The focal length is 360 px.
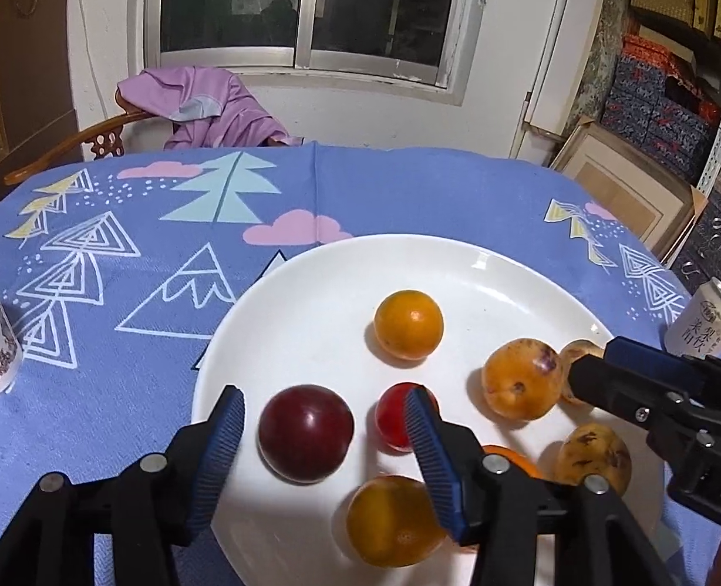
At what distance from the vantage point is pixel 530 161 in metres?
1.377

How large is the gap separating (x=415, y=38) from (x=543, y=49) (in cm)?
51.0

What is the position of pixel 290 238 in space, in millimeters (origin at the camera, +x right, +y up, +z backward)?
(-53, 43, -273)

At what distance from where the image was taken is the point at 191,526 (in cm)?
6.1

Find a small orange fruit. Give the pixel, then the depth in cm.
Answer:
(408, 324), 18.0 cm

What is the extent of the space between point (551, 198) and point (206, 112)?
2.532ft

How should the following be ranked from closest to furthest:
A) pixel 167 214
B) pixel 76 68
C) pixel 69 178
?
pixel 167 214, pixel 69 178, pixel 76 68

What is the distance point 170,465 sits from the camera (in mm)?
71

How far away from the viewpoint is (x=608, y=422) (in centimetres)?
17.9

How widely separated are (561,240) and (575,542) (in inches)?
15.08

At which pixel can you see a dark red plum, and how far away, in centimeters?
(305, 434), 12.3 centimeters

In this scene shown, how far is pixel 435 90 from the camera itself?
1.196 m

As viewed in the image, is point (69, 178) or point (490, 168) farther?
point (490, 168)

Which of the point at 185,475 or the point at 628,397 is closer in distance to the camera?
the point at 185,475

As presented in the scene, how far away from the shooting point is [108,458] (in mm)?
129

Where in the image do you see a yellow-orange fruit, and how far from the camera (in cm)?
[390, 519], 10.3 cm

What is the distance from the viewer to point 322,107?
43.65 inches

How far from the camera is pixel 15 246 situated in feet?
0.697

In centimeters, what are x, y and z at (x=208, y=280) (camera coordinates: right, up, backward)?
(-10.2, 0.9, -22.7)

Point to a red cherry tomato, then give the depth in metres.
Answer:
(390, 416), 0.146 metres

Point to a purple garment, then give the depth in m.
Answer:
[206,111], 0.747 m

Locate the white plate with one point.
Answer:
(330, 299)

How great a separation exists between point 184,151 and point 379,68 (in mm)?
1053
